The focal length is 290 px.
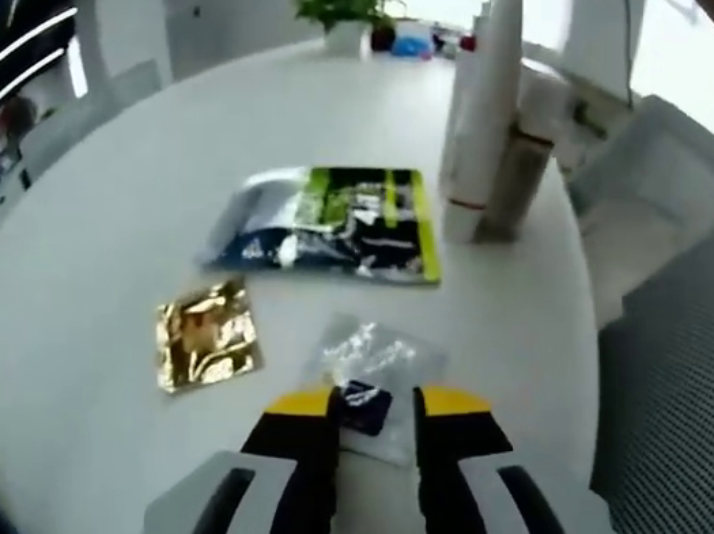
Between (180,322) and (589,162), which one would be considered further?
(589,162)

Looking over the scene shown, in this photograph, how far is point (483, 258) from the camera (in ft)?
0.587

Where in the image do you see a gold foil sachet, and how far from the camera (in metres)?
(206, 334), 0.144 metres

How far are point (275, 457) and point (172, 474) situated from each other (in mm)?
90

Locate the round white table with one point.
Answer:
[109,242]

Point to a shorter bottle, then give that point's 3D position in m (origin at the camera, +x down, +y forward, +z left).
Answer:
[527, 154], at (-0.064, 0.135, -0.096)

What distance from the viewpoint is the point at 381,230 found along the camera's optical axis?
0.631 ft

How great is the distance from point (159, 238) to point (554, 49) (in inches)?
97.66

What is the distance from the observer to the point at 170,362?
0.433 feet

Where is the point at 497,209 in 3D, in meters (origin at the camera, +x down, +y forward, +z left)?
(-0.037, 0.170, -0.091)

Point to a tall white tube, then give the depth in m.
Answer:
[487,106], 0.114 m

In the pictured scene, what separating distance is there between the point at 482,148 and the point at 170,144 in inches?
15.76

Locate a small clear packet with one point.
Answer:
[369,364]

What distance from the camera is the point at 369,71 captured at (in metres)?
0.555

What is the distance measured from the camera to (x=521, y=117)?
0.123 metres

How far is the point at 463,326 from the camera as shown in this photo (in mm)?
148

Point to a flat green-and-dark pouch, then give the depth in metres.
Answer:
(332, 224), 0.195 metres

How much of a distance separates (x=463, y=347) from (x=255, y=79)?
706 millimetres

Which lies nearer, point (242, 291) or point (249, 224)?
point (242, 291)

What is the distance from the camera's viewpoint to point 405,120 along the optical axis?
331 millimetres

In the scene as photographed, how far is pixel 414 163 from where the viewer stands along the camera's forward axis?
256 millimetres

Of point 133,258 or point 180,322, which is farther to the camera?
point 133,258

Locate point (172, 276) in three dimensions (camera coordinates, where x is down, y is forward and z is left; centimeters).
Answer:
(0.7, 17.1, 12.8)
